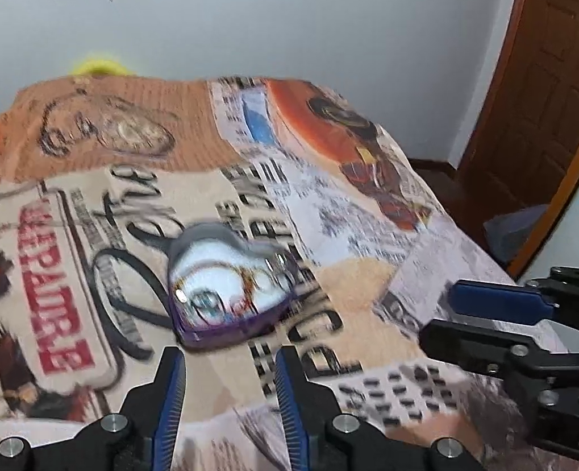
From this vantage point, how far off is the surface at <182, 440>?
Roughly 17.5 cm.
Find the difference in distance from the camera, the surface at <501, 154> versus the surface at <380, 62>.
Around 24.5 cm deeper.
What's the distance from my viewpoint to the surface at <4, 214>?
29.6 cm.
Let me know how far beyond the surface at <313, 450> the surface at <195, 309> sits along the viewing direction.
Looks like 16.6 cm.
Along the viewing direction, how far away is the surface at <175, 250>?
25.8 cm.
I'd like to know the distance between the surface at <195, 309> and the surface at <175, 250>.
5.2 cm or so.
